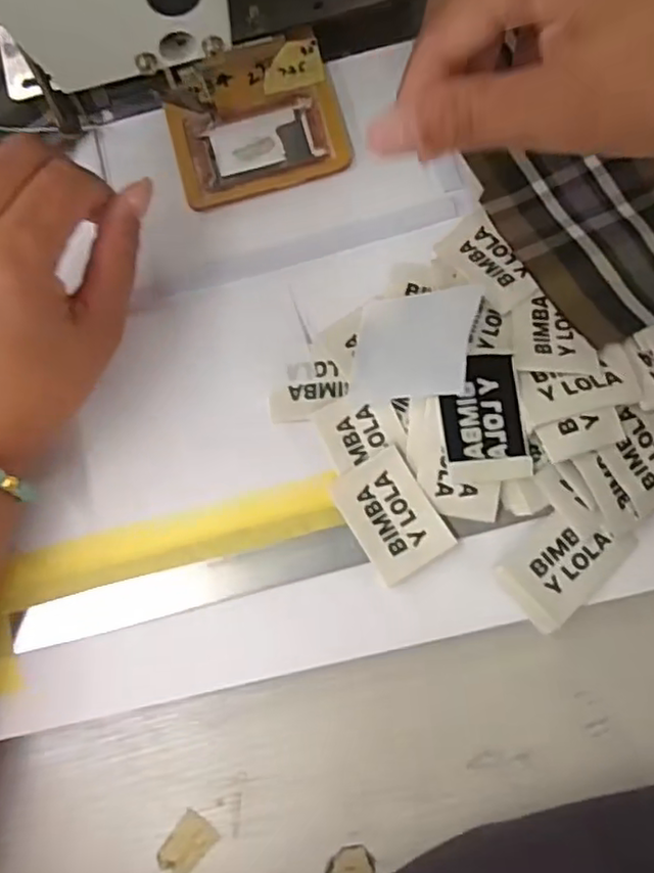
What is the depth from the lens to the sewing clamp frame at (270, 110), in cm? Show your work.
Opposite edges: (171, 141), (337, 97)
True size across the line of sight ≈ 8.3 cm
Apparent size = √((337 − 171)² + (141 − 97)²) = 172 px
Focal length ≈ 650 px
Depth = focal length × true size / apparent size = 650 × 8.3 / 172 = 31.4 cm
